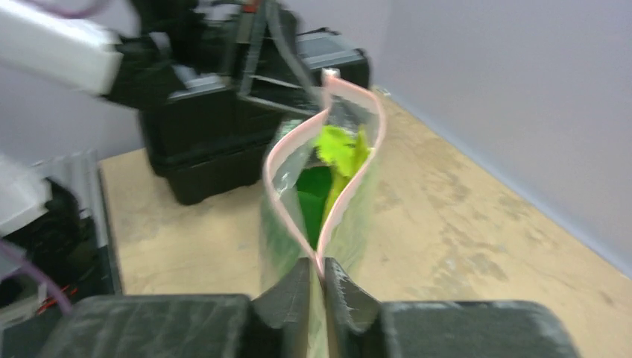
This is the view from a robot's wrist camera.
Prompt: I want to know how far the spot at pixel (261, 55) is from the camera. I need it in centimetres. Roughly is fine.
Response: 31 centimetres.

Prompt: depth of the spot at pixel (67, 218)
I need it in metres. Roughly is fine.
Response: 0.40 metres.

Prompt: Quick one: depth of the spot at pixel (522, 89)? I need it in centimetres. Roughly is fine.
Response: 60 centimetres.

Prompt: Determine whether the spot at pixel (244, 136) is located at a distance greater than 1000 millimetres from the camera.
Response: No.

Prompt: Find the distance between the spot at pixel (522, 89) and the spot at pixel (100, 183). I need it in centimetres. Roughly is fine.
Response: 82 centimetres.

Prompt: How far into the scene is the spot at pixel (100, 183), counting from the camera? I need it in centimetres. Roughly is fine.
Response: 62 centimetres.

